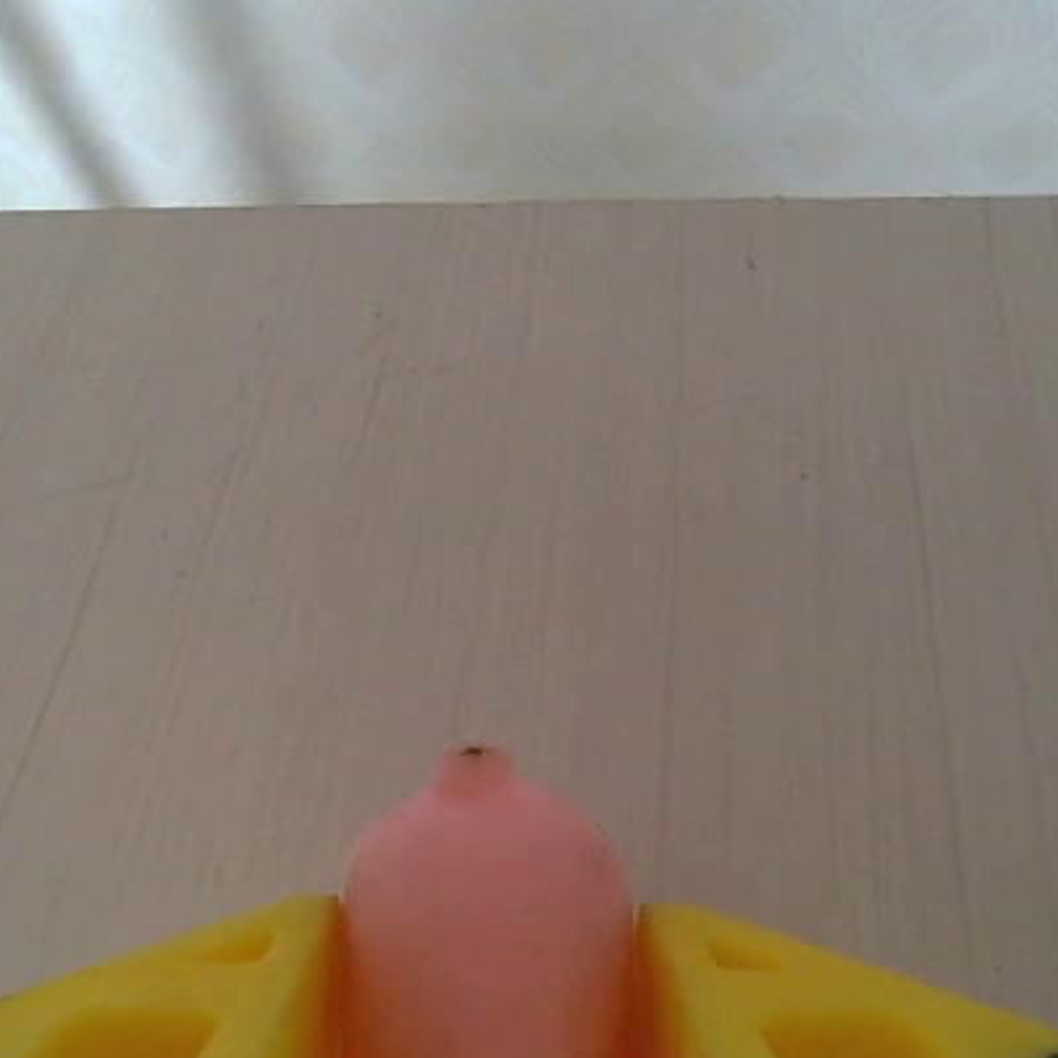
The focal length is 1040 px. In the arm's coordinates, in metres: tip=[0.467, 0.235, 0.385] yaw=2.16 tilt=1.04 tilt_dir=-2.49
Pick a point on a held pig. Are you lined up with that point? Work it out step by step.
Held pig: at (481, 836)
Going straight down, the gripper lands at: (491, 953)
Error right in the picture: about 0.001 m
Error up in the picture: about 0.008 m
Picture right, in the arm's axes = (cos(yaw), sin(yaw)) = (cos(2.16), sin(2.16)) = (-0.556, 0.831)
Picture up, in the arm's axes = (-sin(yaw), cos(yaw)) = (-0.831, -0.556)
Move = error right * picture right + error up * picture up = 0.001 * (-0.556, 0.831) + 0.008 * (-0.831, -0.556) = (-0.007, -0.004) m
Goal = tip + move = (0.467, 0.235) + (-0.007, -0.004) = (0.460, 0.231) m
Length of the move = sqrt((-0.007)^2 + (-0.004)^2) = 0.008 m
Lined up (within 0.02 m)? 0.008 < 0.02, so yes
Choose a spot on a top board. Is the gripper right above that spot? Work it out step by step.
Top board: at (486, 439)
Going straight down, the gripper lands at: (491, 953)
Error right in the picture: about -0.003 m
Error up in the picture: about 0.075 m
Picture right, in the arm's axes = (cos(yaw), sin(yaw)) = (cos(2.16), sin(2.16)) = (-0.556, 0.831)
Picture up, in the arm's axes = (-sin(yaw), cos(yaw)) = (-0.831, -0.556)
Move = error right * picture right + error up * picture up = -0.003 * (-0.556, 0.831) + 0.075 * (-0.831, -0.556) = (-0.061, -0.044) m
Goal = tip + move = (0.467, 0.235) + (-0.061, -0.044) = (0.406, 0.191) m
Length of the move = sqrt((-0.061)^2 + (-0.044)^2) = 0.075 m
Lined up (within 0.02 m)? 0.075 >= 0.02, so no
